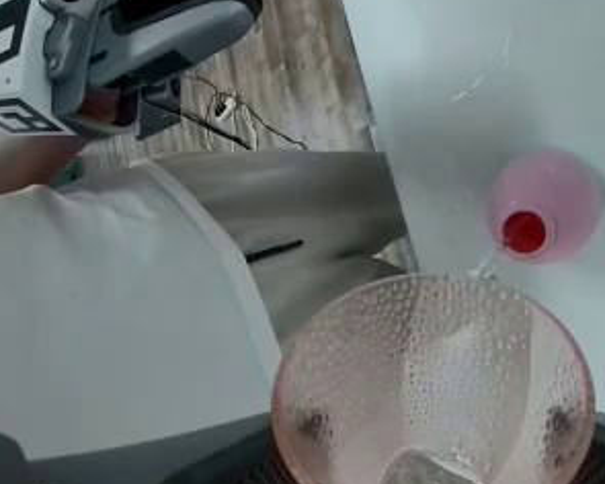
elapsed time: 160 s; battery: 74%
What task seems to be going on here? Pouring liquid between containers
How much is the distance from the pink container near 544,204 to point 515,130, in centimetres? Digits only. 15.1
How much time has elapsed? The elapsed time is 160 s.
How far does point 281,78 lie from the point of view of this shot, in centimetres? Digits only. 155.3
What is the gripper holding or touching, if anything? A clear pink dimpled cup
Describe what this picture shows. A clear pinkish cup with a dimpled surface is seen up close beside a pale table, with a pink bottle-like container, a person in a white top and another hand-held gripper device nearby.
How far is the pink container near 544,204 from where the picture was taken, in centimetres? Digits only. 10.8
